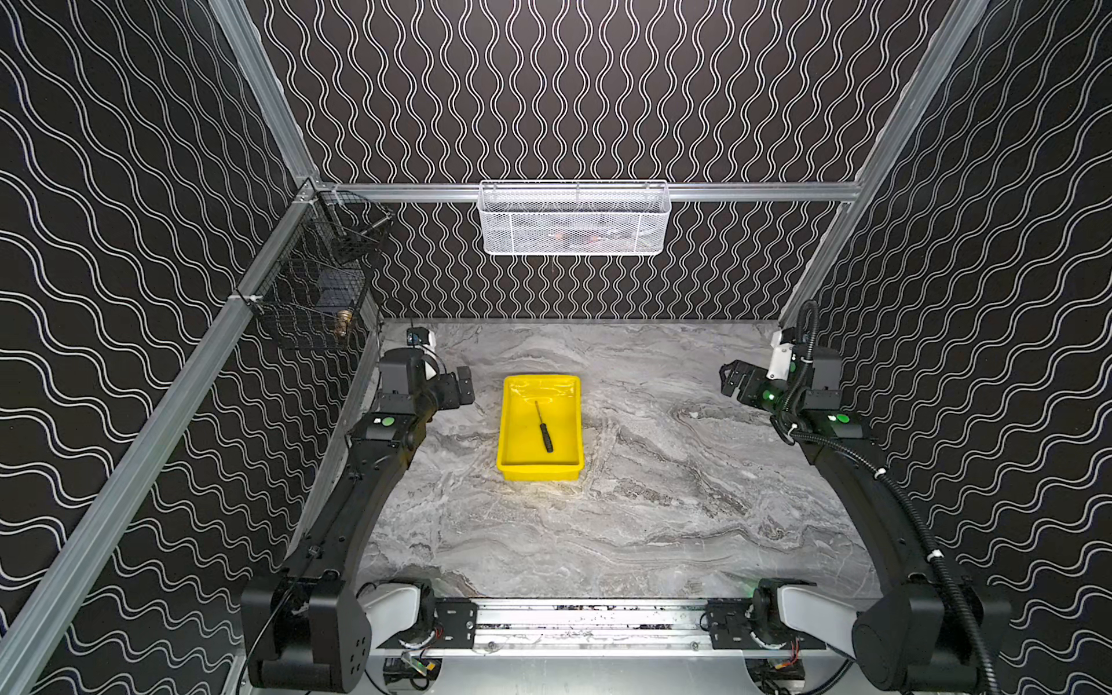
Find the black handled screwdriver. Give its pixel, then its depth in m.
(548, 446), 0.964 m
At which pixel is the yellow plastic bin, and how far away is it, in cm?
(522, 454), 95.9 cm
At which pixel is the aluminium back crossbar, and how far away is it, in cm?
(359, 192), 93.8 cm
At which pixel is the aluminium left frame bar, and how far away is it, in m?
(127, 459), 0.534 m
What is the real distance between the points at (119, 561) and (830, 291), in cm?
140.7
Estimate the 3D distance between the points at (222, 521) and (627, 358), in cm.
89.8
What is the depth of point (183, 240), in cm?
61.7
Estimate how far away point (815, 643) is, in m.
0.739
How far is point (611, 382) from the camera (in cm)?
110.3
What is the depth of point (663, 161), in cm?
93.1
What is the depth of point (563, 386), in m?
1.072
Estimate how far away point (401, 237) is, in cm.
106.2
